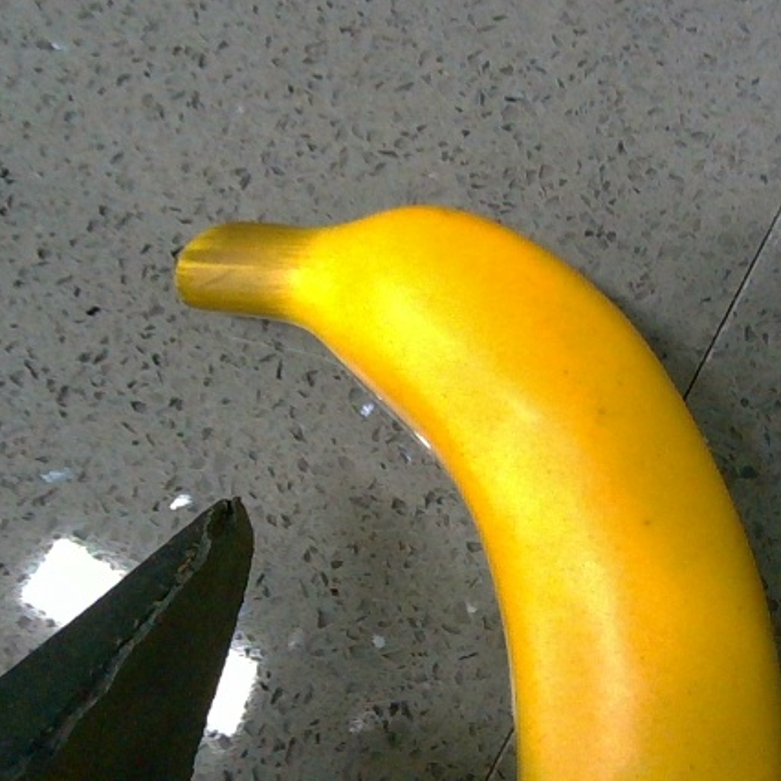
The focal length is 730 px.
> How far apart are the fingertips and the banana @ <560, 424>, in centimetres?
1.3
